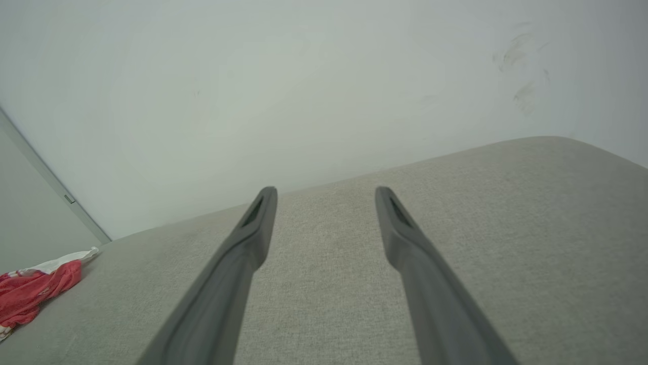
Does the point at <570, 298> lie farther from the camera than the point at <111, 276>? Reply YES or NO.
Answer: NO
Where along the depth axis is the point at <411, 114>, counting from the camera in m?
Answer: 0.598 m
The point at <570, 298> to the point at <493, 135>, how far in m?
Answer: 0.513 m
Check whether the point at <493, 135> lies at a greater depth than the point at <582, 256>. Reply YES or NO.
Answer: YES
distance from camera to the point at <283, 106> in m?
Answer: 0.624 m
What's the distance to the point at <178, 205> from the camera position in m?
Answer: 0.811 m
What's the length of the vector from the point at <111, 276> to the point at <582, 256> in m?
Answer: 0.668 m
